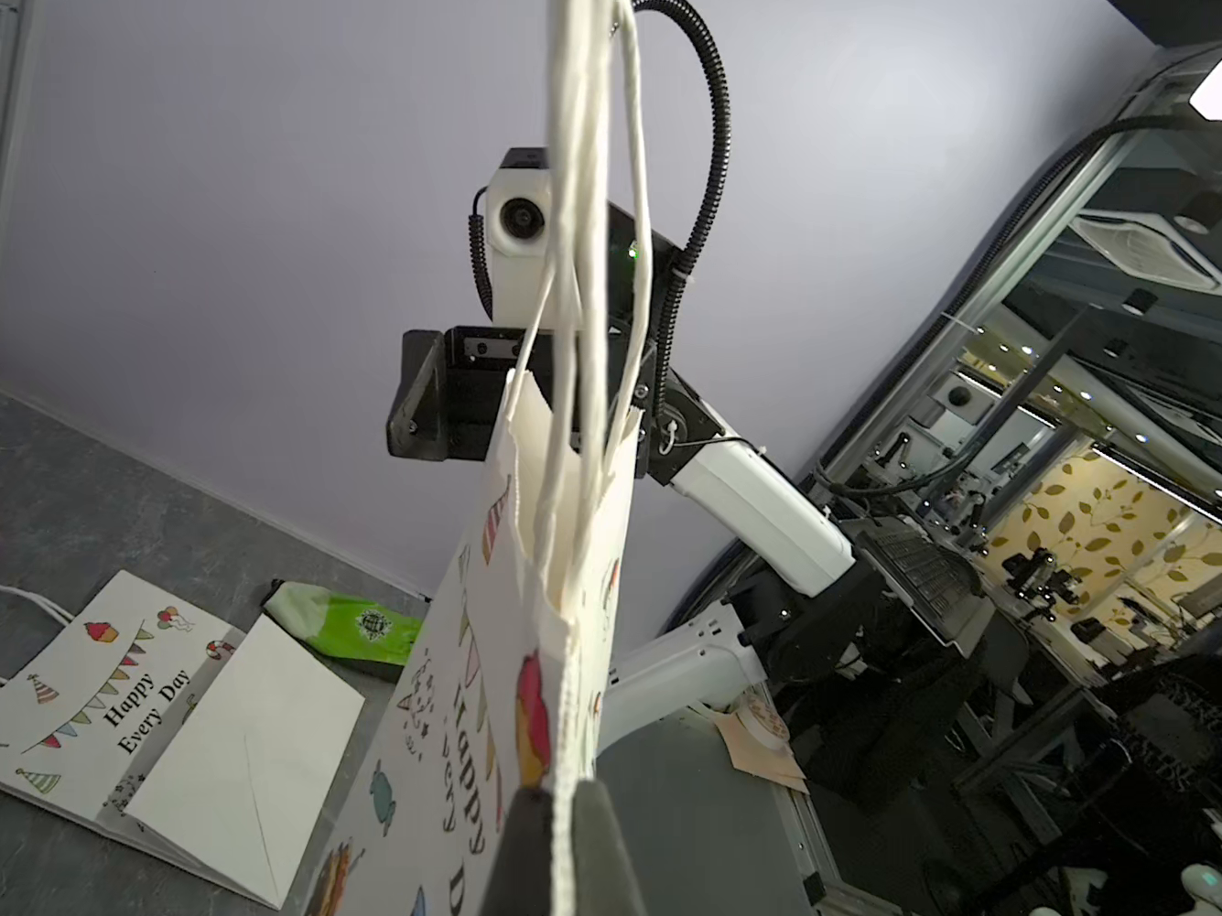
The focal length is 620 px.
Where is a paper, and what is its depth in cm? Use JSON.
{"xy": [751, 758], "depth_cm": 95.4}
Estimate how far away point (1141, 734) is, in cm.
182.1
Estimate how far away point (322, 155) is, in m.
0.657
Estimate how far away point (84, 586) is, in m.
0.598
